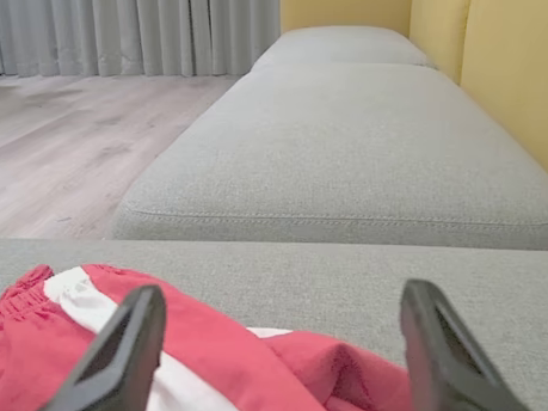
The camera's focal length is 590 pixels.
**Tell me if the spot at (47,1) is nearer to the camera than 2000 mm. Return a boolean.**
false

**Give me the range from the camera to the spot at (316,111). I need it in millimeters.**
969 mm

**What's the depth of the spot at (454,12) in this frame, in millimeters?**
1655 mm

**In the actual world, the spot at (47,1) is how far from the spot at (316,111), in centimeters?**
327.7 cm

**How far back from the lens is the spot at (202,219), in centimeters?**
66.7 cm

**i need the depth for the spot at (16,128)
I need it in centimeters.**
249.9 cm

